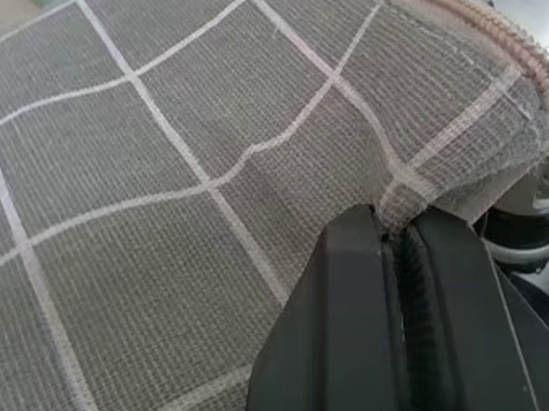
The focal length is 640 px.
pixel 136,123 camera distance - 6 inches
spatial distance the grey plaid pouch @ 136,241 to pixel 446,99 - 2 inches
the grey plaid pouch @ 136,241 depth (from camera) - 5 inches
lens-to-pixel 72,338 distance - 4 inches
pixel 447,99 distance from lens - 4 inches
depth to pixel 110,199 - 5 inches
depth at pixel 177,274 - 4 inches
measured depth of pixel 216,29 - 6 inches
